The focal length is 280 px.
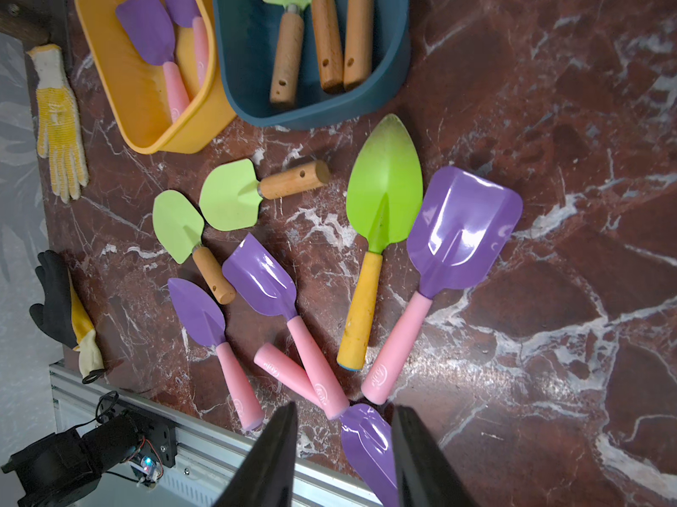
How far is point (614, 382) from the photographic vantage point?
0.671ft

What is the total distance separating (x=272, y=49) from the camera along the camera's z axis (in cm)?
29.8

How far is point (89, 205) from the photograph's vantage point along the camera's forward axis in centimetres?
49.5

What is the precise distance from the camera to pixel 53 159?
51.9 cm

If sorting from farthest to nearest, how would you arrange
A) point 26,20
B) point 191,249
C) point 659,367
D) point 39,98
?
point 39,98
point 26,20
point 191,249
point 659,367

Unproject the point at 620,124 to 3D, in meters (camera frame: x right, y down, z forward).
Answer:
(0.192, -0.082, 0.191)

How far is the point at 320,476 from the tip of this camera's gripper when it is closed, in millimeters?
305

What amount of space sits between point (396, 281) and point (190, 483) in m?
0.45

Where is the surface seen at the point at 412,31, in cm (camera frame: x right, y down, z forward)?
(6.3, -17.7, 24.5)

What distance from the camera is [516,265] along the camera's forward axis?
0.23m

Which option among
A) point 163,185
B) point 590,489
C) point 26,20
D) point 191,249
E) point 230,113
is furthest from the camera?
point 26,20

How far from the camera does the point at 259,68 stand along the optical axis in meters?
0.29

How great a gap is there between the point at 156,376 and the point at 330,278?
0.36 meters

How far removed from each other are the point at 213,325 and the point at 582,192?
40.6 centimetres

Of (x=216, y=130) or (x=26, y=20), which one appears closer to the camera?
(x=216, y=130)

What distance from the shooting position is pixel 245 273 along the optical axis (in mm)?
332

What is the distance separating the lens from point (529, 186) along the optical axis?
21.8 centimetres

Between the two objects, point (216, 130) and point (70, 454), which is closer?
point (216, 130)

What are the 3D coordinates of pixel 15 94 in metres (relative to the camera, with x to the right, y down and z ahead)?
(-0.646, -0.298, 0.584)

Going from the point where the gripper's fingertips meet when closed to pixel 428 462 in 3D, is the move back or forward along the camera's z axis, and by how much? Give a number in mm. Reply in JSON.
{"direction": "back", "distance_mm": 28}

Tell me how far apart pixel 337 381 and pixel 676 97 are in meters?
0.33

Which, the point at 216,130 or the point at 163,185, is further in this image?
the point at 163,185

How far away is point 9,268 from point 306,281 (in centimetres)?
67.4

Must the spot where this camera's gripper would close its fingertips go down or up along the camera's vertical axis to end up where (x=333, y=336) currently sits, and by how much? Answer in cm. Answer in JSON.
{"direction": "down", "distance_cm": 3.3}

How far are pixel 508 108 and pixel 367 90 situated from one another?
11.2 cm

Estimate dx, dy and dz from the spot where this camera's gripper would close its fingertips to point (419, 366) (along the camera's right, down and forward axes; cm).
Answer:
(7.5, 4.9, 17.3)

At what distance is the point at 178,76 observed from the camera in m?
0.35
